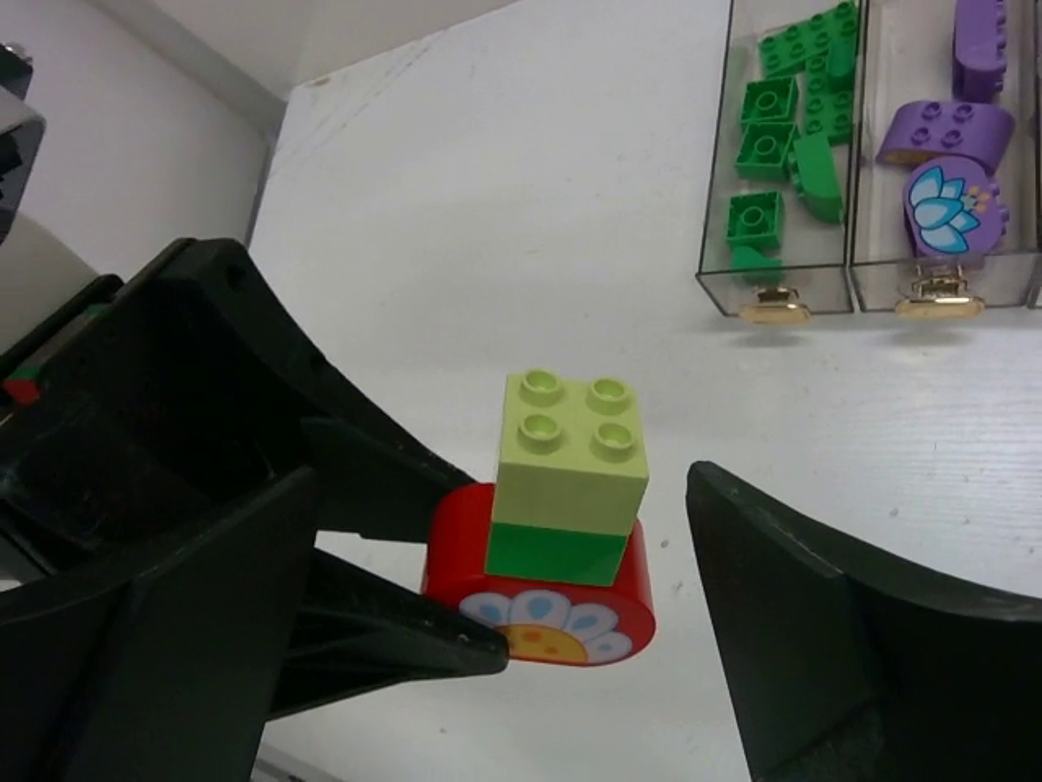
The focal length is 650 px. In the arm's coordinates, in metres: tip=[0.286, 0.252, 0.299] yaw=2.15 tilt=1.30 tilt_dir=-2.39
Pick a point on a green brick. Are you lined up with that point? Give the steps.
Green brick: pixel (573, 463)
Spot straight below the gripper: (771, 580)
Error right in the image ~ 0.022 m (measured parallel to the ground, though from here the point appears left of the landing spot)
Error up in the image ~ -0.001 m
Image right, in the arm's axes = (cos(yaw), sin(yaw)) = (cos(2.15), sin(2.15)) = (-0.547, 0.837)
Image up, in the arm's axes = (-sin(yaw), cos(yaw)) = (-0.837, -0.547)
Move = error right * image right + error up * image up = 0.022 * (-0.547, 0.837) + (-0.001) * (-0.837, -0.547) = (-0.011, 0.019) m
New position = tip + move = (0.286, 0.252) + (-0.011, 0.019) = (0.275, 0.271) m
Length of the move = sqrt((-0.011)**2 + 0.019**2) = 0.022 m
Lined up (within 0.02 m)? 0.022 >= 0.02, so no
